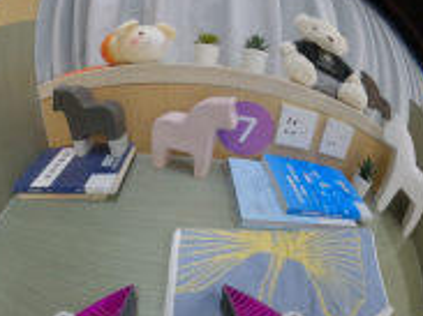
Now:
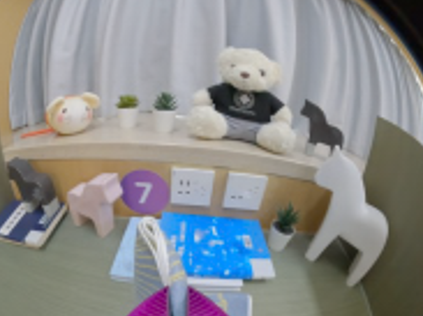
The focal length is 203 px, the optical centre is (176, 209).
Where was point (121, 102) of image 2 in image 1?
[202, 38]
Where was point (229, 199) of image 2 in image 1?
[325, 145]
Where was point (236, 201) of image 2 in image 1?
[330, 148]
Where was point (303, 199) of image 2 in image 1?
[371, 155]
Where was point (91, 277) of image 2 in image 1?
[210, 228]
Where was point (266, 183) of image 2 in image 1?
[352, 134]
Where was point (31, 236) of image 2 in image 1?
[93, 181]
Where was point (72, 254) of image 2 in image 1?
[167, 202]
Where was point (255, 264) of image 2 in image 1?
[359, 206]
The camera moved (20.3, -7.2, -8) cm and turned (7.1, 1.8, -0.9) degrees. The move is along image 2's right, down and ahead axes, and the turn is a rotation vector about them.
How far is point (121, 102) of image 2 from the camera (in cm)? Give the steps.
Match in image 1: (202, 38)
Lens distortion: too large to triangulate
Depth ~ 47.0 cm
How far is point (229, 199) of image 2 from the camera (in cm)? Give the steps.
Match in image 1: (325, 145)
Lens distortion: too large to triangulate
Depth ~ 44.4 cm
